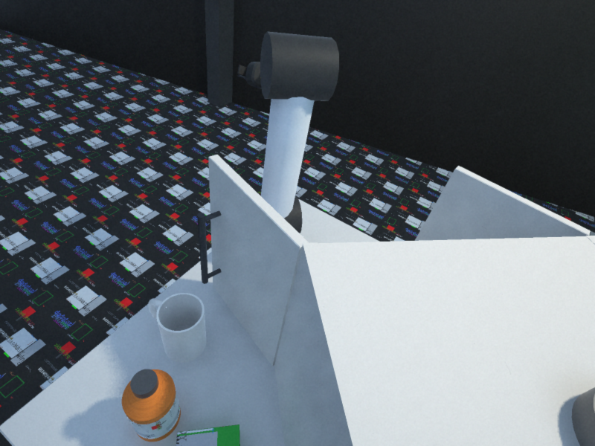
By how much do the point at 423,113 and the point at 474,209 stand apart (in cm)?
211.9

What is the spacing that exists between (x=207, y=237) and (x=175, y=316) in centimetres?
121.6

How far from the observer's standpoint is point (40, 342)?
1252 mm

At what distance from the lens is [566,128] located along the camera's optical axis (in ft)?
7.165

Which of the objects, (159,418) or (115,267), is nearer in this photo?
(159,418)

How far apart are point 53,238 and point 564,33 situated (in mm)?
2916

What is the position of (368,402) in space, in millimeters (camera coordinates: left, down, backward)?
(-55, 138, -259)

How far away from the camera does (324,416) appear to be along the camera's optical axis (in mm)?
299

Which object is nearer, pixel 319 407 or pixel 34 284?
pixel 319 407

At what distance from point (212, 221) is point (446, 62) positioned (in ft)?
7.344

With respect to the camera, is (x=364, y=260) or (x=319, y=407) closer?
(x=319, y=407)

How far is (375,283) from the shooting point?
34.5 cm

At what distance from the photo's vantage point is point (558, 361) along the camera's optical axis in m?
0.311

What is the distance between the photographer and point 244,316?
1.928 feet

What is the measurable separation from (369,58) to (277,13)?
71.4cm

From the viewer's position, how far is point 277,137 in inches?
20.41

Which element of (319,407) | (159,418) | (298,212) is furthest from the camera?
(298,212)

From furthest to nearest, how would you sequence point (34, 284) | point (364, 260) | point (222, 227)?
1. point (34, 284)
2. point (222, 227)
3. point (364, 260)

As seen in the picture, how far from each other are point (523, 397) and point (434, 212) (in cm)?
36.6

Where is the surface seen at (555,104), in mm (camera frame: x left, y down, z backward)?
(-1626, -746, -2123)

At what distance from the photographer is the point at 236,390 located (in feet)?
1.758

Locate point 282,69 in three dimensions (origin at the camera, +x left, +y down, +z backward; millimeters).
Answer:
(18, -195, -429)

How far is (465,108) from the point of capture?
2315 mm
